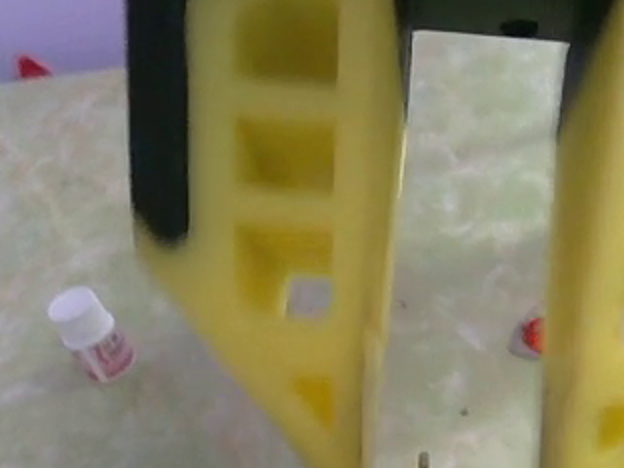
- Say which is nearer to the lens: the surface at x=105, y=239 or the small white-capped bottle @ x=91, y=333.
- the small white-capped bottle @ x=91, y=333
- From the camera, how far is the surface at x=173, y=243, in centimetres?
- 8.5 centimetres
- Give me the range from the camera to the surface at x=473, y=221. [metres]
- 0.476 metres
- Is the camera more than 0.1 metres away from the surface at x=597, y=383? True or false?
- false
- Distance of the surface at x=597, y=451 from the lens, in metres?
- 0.081 metres
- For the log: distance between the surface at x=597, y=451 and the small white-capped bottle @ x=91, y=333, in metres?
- 0.382 metres
